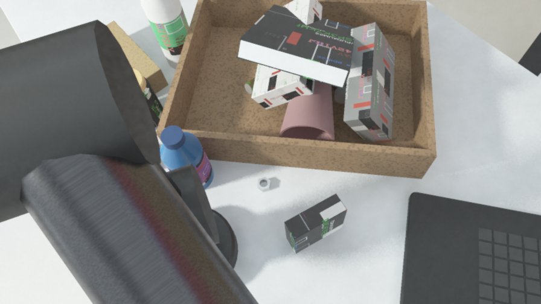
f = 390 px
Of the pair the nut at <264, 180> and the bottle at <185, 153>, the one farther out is the nut.
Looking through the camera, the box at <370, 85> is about 21.6 inches away.
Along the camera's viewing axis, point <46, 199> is 7.6 inches out.
